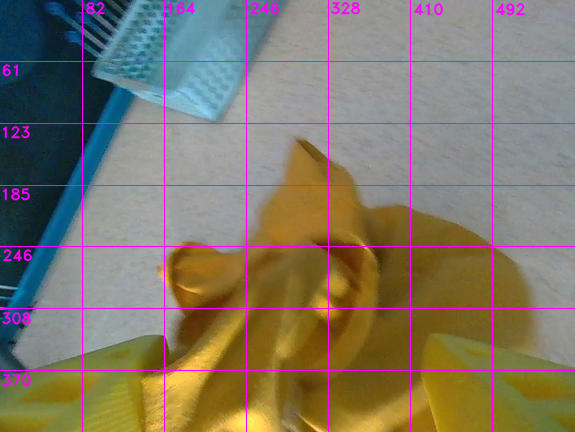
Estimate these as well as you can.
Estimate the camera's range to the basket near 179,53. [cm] Relative to the camera, the basket near 179,53 sits at a depth of 57.9 centimeters.
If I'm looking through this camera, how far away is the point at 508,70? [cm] The point at 508,70 appears at a camera distance of 33.2 centimeters.
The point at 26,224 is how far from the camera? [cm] The camera's distance to the point at 26,224 comes out to 59.2 centimeters.
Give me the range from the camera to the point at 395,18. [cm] The depth at the point at 395,18 is 40.9 centimeters.
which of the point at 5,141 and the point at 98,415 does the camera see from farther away Of the point at 5,141 and the point at 98,415, the camera is farther from the point at 5,141.
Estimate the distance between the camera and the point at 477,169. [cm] Judging by eye, the point at 477,169 is 31.7 centimeters from the camera.
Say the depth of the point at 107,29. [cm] Judging by eye, the point at 107,29 is 62.6 centimeters from the camera.
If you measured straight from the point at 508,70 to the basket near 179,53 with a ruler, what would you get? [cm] The point at 508,70 and the basket near 179,53 sit about 47.2 centimeters from each other.
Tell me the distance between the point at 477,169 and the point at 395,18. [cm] The point at 477,169 and the point at 395,18 are 21.3 centimeters apart.
